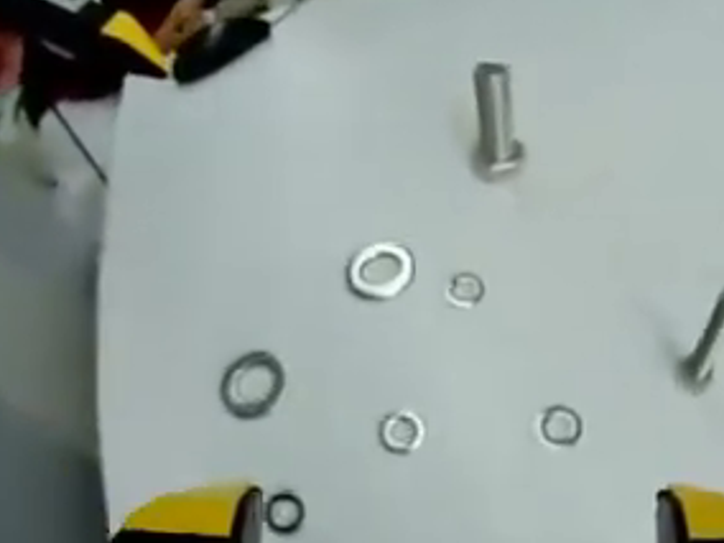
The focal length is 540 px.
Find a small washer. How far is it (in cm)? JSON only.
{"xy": [373, 253], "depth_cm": 28.1}
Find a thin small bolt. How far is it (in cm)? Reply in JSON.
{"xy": [498, 156], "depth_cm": 29.6}
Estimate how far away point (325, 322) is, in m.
0.26
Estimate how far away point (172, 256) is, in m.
0.30
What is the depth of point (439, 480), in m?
0.20
